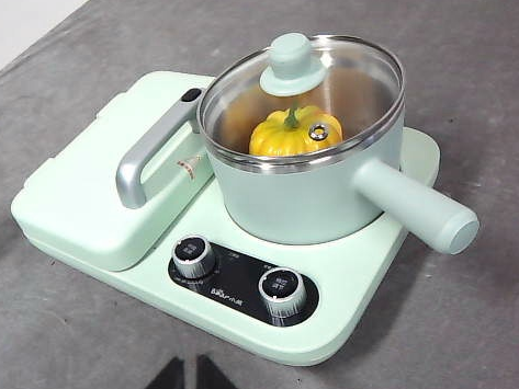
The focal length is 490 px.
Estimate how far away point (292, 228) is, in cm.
39.1
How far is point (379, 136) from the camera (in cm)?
34.0
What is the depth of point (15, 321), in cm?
51.5
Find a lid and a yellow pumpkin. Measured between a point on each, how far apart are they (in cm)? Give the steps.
Lid: pixel (336, 86), depth ≈ 40.8 cm
Yellow pumpkin: pixel (282, 135), depth ≈ 41.7 cm
Difference across the image ≈ 5.7 cm
Depth difference = 41.7 - 40.8 = 0.9 cm
Straight-line distance = sqrt(difference across the image^2 + depth difference^2) = sqrt(5.7^2 + 0.9^2) = 5.8 cm
